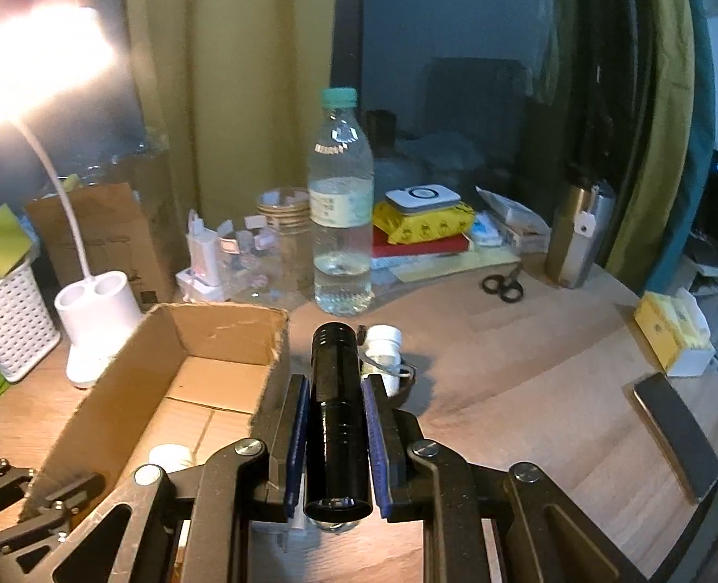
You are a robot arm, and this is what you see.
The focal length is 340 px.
Which is closer: the surface at (252, 251), the surface at (487, 80)? Tell me briefly.
The surface at (252, 251) is closer.

Which is closer: the surface at (100, 416), the surface at (272, 254)? Tell me briefly.
The surface at (100, 416) is closer.

Which is closer: the surface at (83, 307), the surface at (457, 459)? Tell me briefly.
The surface at (457, 459) is closer.

camera to the surface at (431, 405) distance pls
Use m. Round it. Tell me briefly.
About 0.27m.

